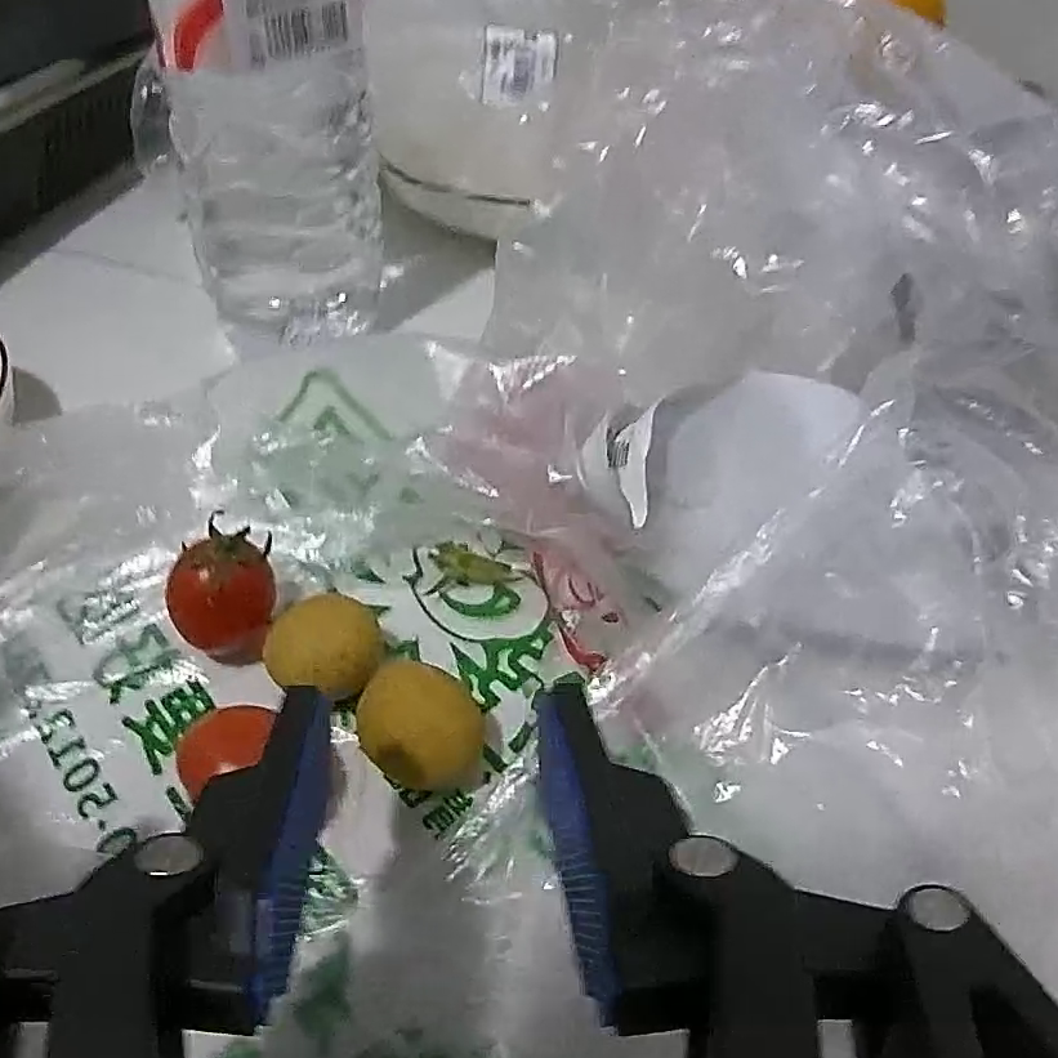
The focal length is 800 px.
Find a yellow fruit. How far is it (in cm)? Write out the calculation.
Pixel: (418, 724)
Edge pixels: (355, 706), (489, 750)
Apparent span = sqrt((489 - 355)^2 + (750 - 706)^2) = 141 px
Physical span ≈ 2.8 cm
Depth = focal length * physical span / apparent span = 800 * 2.8 / 141 = 15.9 cm
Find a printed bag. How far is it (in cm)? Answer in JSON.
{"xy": [84, 663], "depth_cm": 18.9}
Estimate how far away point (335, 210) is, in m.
0.245
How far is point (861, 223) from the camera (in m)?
0.128
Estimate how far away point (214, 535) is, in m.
0.181
